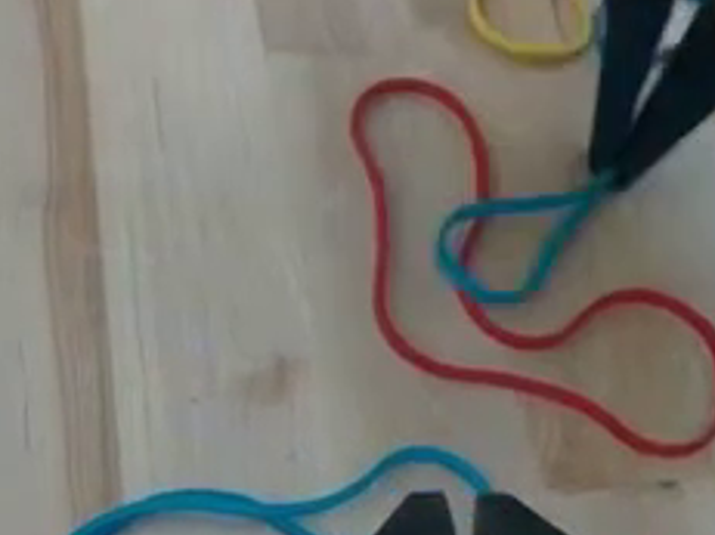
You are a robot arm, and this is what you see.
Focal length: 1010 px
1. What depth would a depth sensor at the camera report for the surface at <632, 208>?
10.3 in.
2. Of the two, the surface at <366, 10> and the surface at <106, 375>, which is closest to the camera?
The surface at <106, 375>.
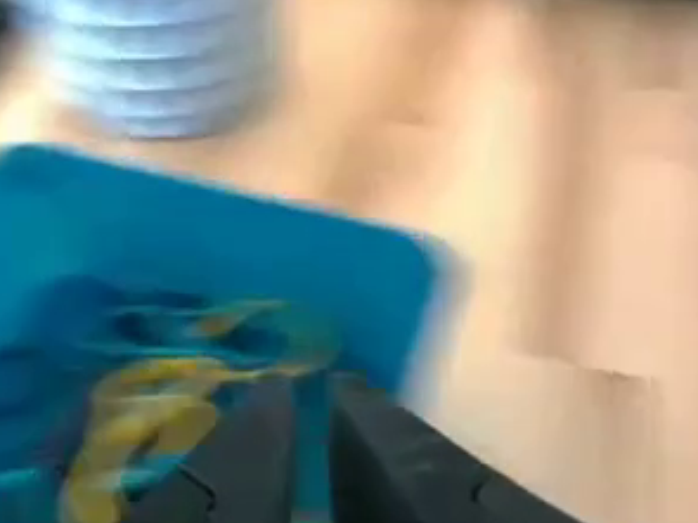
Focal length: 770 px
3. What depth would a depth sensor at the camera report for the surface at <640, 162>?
15.2 in.
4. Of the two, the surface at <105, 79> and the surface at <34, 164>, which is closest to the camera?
The surface at <34, 164>.
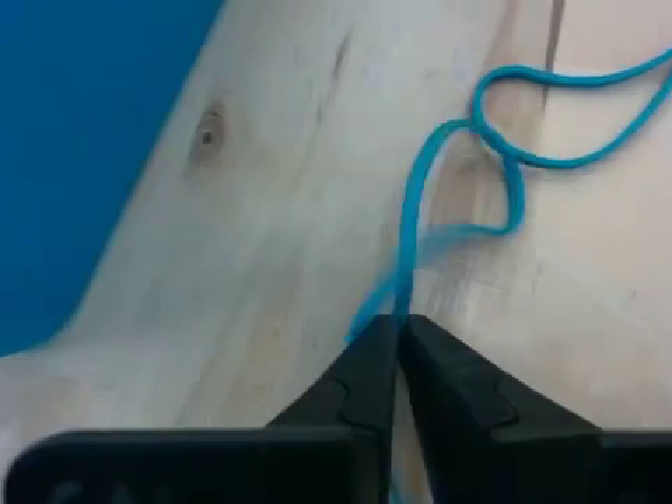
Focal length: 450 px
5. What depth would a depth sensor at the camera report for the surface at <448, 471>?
2.8 in.
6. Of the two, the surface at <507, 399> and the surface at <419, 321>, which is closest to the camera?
The surface at <507, 399>.
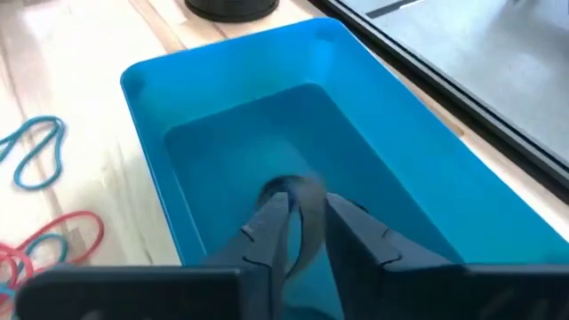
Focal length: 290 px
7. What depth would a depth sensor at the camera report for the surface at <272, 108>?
11.2 in.
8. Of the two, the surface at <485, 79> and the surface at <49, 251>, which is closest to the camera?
The surface at <49, 251>.
